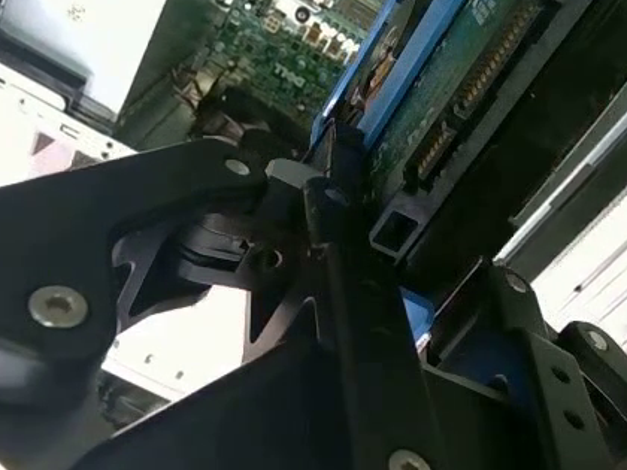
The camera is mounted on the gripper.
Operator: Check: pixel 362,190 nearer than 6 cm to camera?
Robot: No.
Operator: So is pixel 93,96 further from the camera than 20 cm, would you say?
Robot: Yes.
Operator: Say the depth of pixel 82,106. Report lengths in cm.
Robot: 35 cm.
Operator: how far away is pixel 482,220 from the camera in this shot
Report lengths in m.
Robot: 0.12 m.
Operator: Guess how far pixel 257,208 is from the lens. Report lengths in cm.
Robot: 11 cm.
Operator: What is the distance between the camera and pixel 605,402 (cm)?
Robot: 11 cm.
